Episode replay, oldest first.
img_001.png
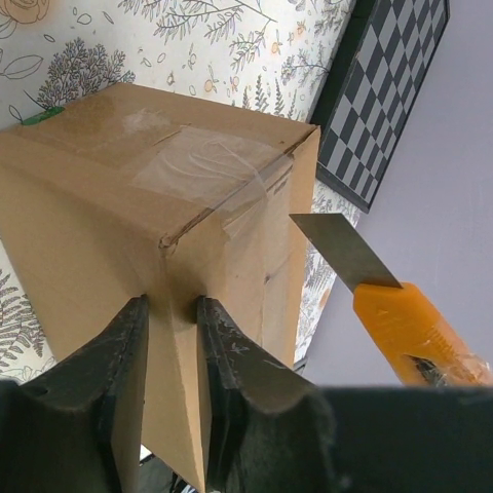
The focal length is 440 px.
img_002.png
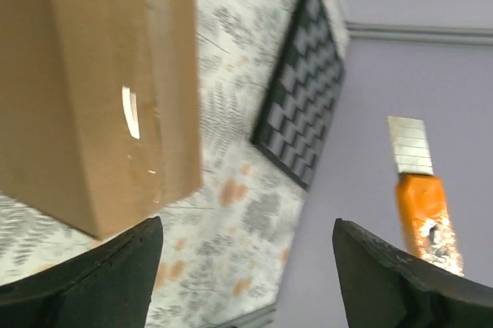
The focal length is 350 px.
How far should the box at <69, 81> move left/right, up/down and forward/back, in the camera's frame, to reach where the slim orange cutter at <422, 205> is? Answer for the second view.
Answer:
right 6.5 inches; down 2.3 inches; forward 0.5 inches
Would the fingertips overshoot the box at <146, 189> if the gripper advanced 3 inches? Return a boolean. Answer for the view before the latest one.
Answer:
true
